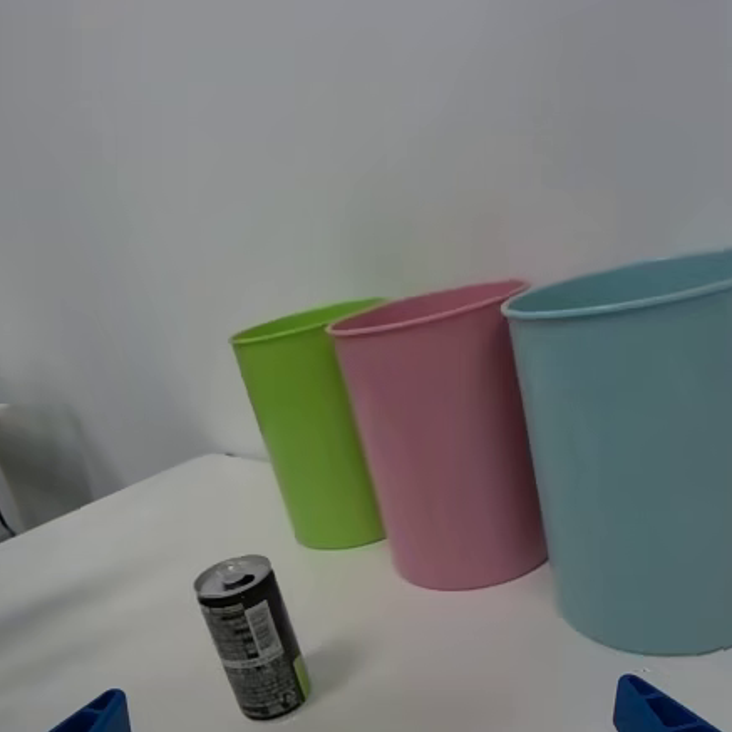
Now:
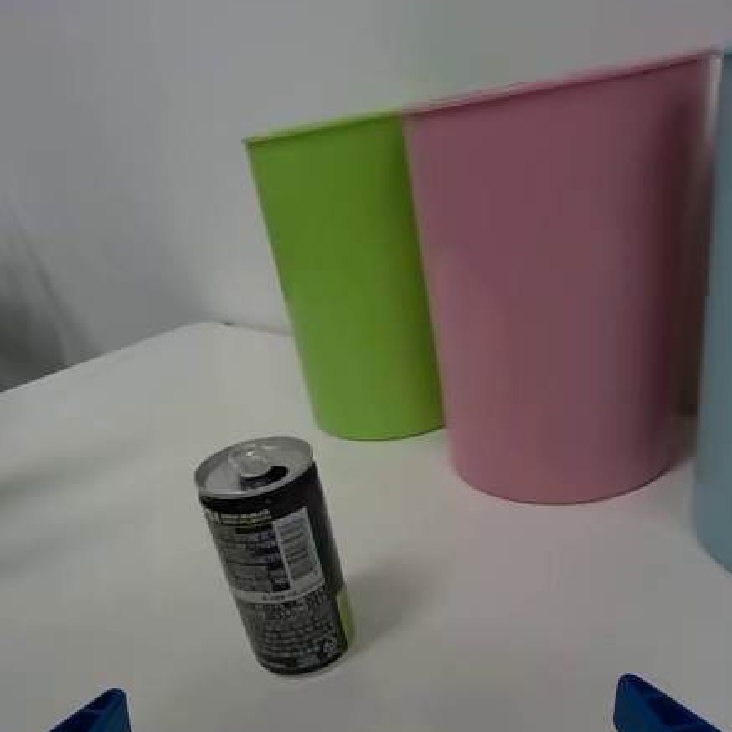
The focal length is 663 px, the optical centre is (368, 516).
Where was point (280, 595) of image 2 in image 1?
[253, 661]
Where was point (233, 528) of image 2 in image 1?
[220, 617]
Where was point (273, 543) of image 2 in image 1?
[246, 625]
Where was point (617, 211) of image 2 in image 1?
[469, 394]
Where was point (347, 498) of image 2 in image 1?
[314, 595]
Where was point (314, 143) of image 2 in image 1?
[277, 345]
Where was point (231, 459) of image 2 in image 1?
[218, 572]
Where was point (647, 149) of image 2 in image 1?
[482, 356]
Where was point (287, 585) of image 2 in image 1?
[257, 654]
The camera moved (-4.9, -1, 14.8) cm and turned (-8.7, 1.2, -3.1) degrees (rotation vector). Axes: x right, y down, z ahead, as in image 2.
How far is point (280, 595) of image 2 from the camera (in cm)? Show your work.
Match in image 1: (253, 661)
Lens distortion: small
Without the rotation = (253, 661) rotated by (8.7, -1.2, 3.1) degrees = (236, 552)
Disparity in x = 236 - 280 = -44 px
Pixels from centre = 236 - 368 = -132 px
Depth = (focal length * move right - pixels from centre * move ahead) / disparity = (663 * (-4.9) - (-132) * 14.8) / (-44) = (-3248.7 - (-1953.6)) / (-44) = -1295.1 / (-44) = 29.4 cm
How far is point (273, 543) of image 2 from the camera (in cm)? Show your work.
Match in image 1: (246, 625)
Lens distortion: small
Without the rotation = (246, 625) rotated by (8.7, -1.2, 3.1) degrees = (230, 517)
Disparity in x = 230 - 273 = -43 px
Pixels from centre = 230 - 368 = -138 px
Depth = (focal length * move right - pixels from centre * move ahead) / disparity = (663 * (-4.9) - (-138) * 14.8) / (-43) = (-3248.7 - (-2042.4)) / (-43) = -1206.3 / (-43) = 28.1 cm
